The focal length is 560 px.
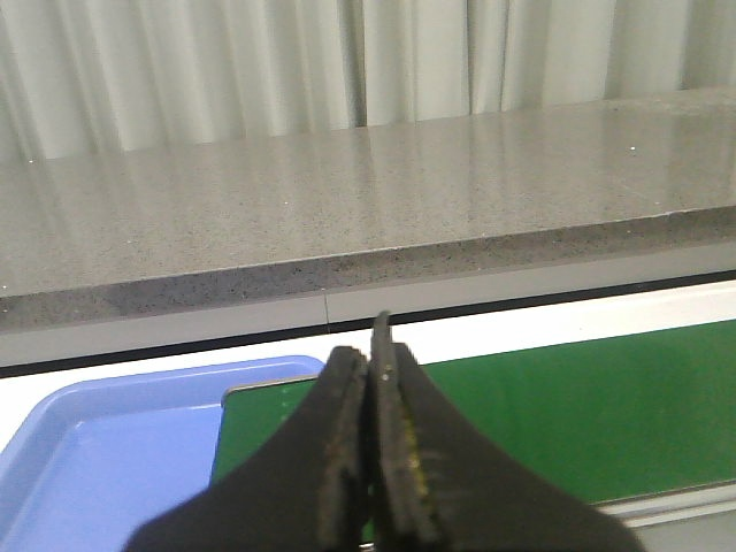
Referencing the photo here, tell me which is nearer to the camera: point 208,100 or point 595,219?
point 595,219

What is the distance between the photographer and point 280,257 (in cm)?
59.9

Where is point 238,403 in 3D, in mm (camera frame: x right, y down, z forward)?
(-98, 115, 425)

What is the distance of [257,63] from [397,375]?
1124mm

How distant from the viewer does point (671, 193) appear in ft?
2.189

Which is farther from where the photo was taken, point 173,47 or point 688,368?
point 173,47

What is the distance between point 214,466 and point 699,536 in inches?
11.88

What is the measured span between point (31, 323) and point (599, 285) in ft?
2.014

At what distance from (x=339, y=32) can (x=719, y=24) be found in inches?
31.99

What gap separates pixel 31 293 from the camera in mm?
570

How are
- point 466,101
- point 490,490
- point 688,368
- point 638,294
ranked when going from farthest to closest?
1. point 466,101
2. point 638,294
3. point 688,368
4. point 490,490

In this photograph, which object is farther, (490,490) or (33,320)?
(33,320)

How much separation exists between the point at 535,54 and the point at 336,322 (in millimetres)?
847

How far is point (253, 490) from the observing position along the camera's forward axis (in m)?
0.067

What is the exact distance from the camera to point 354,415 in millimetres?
93

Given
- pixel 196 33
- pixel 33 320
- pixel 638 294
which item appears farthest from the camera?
pixel 196 33

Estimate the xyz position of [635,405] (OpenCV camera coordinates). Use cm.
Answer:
(18.0, 10.5, 38.5)

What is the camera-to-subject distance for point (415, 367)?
105 mm

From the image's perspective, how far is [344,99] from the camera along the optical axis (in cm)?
116.8

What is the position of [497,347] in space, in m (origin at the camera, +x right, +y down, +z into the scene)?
(0.131, 0.100, 0.578)

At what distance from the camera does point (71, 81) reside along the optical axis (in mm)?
1099

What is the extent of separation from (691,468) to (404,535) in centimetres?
33.4

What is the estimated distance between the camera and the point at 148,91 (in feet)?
3.699
